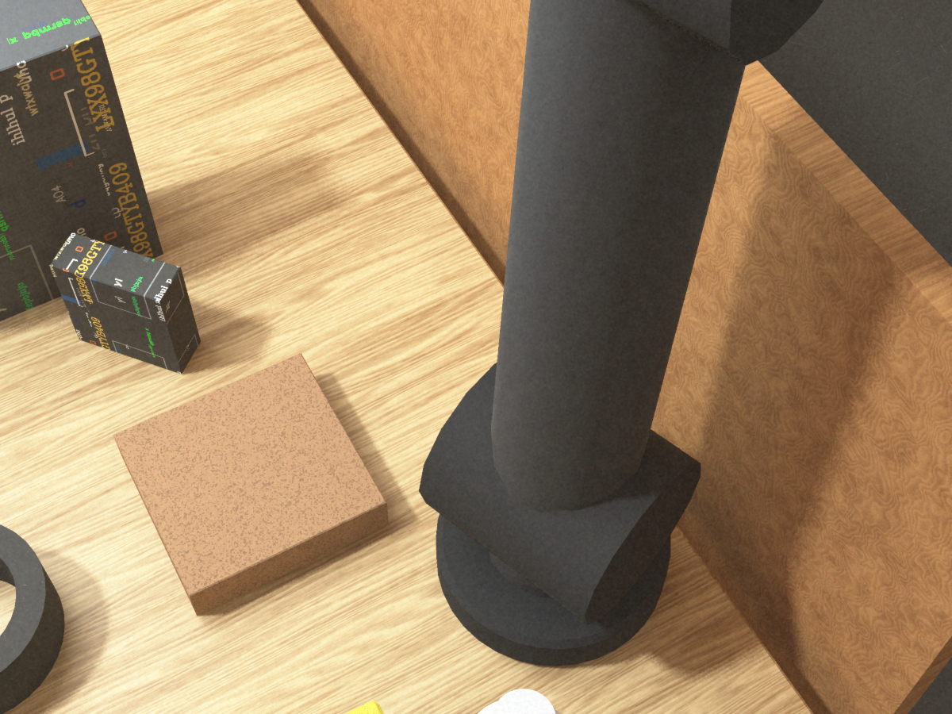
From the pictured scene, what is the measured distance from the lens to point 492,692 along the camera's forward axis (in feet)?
2.787

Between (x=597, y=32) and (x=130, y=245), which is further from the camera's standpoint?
(x=130, y=245)

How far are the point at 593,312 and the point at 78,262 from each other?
0.425 m

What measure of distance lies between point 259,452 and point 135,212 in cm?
19.8

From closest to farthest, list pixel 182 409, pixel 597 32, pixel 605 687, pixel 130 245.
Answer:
pixel 597 32 → pixel 605 687 → pixel 182 409 → pixel 130 245

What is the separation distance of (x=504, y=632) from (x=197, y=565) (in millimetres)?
187

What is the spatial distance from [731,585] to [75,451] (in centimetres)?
43.5

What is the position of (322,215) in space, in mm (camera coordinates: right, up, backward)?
(-111, 102, -1043)

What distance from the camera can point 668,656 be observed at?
2.830ft

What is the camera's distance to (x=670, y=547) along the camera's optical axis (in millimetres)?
902

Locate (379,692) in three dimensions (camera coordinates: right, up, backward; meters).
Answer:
(-0.057, -0.197, -0.849)

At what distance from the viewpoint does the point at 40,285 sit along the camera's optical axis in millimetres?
981

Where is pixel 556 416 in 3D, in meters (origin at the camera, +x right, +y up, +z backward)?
(0.038, -0.028, -0.683)

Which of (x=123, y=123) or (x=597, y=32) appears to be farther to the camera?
(x=123, y=123)

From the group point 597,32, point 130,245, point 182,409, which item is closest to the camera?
point 597,32

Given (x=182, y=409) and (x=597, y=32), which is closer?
(x=597, y=32)

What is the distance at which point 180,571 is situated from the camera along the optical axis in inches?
33.70

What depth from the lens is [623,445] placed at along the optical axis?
2.333 ft

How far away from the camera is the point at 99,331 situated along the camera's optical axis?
37.76 inches

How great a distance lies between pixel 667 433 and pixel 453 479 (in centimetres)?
19.7

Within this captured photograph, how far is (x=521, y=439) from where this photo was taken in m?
0.717

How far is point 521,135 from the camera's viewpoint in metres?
0.580

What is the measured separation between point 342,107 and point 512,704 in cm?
56.7
